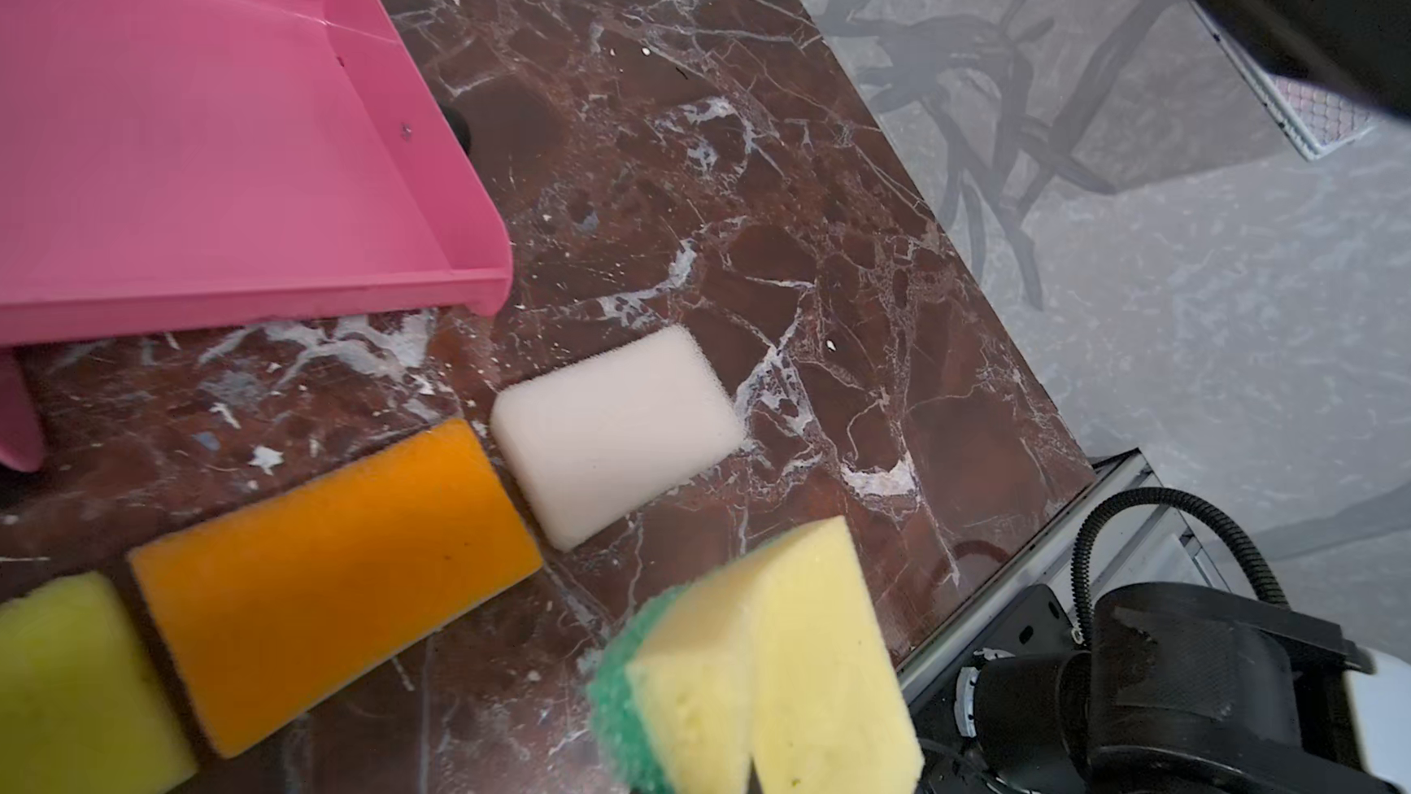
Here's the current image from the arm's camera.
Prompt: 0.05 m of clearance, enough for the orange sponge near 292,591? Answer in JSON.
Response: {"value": false}

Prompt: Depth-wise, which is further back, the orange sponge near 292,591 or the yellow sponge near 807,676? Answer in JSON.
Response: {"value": "orange sponge"}

